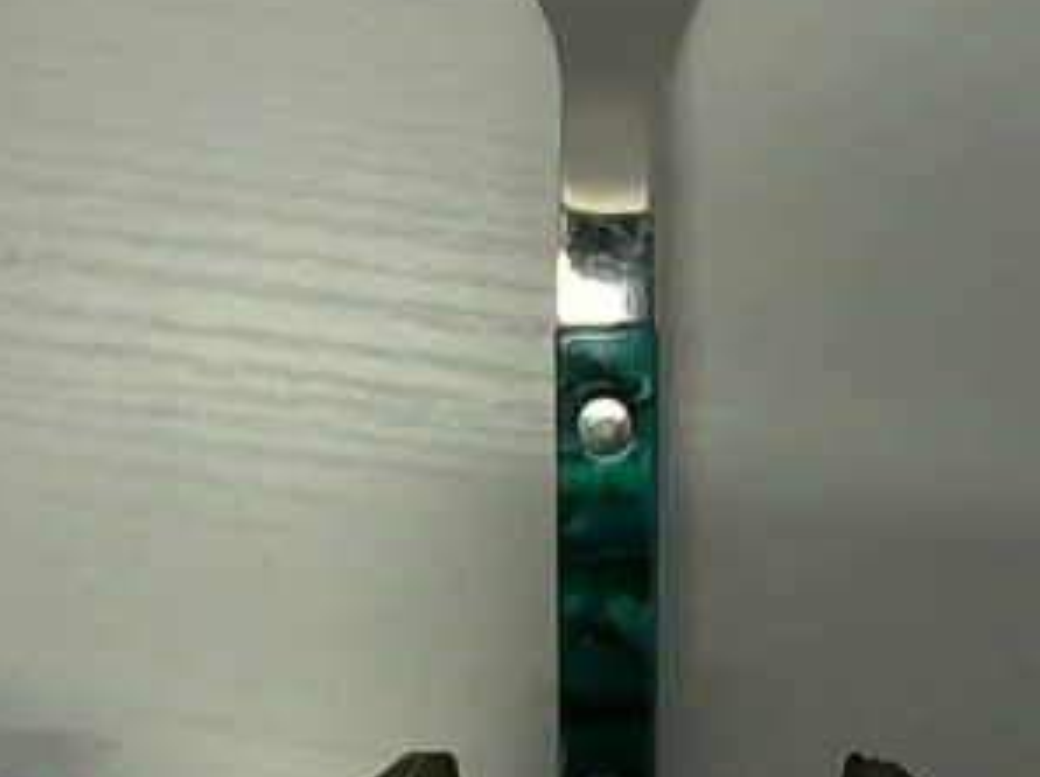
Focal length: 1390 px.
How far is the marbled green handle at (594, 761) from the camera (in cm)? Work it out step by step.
True size ≈ 1.1 cm
Edge pixels: (562, 761), (653, 761)
Size in the image = 653 − 562 = 91 px
Distance from the camera = focal length × true size ÷ size in the image = 1390 × 1.1 ÷ 91 = 16.8 cm
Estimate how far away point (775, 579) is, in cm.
17.4
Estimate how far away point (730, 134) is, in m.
0.17
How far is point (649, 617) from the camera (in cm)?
16.8
